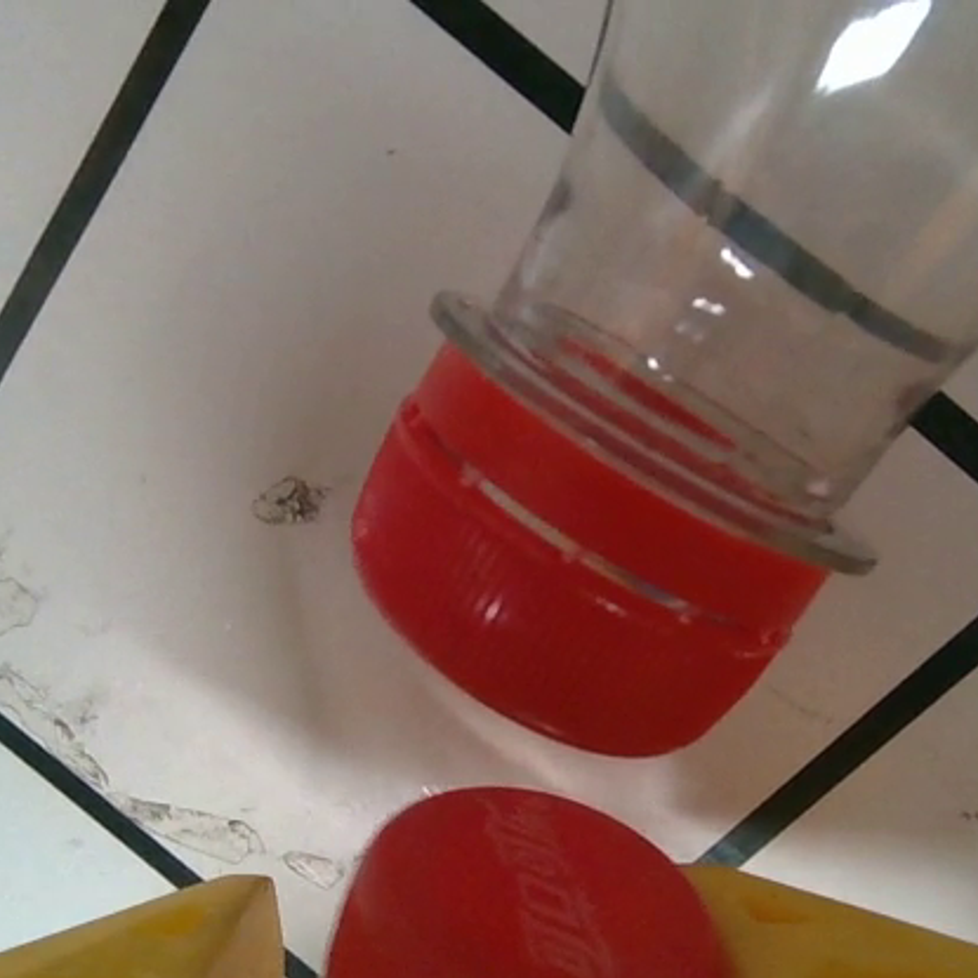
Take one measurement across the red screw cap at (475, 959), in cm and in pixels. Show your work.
Real size ≈ 3.1 cm
Edge pixels: (326, 959), (724, 959)
Size in the image = 724 - 326 = 398 px
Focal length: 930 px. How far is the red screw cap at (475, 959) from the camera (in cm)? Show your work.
Depth = focal length · real size / size in the image = 930 · 3.1 / 398 = 7.2 cm
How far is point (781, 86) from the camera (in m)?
0.08
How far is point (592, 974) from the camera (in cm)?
6.7
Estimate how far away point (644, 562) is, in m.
0.05
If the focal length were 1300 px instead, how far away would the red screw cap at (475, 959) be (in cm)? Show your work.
Depth = focal length · real size / size in the image = 1300 · 3.1 / 398 = 10.1 cm
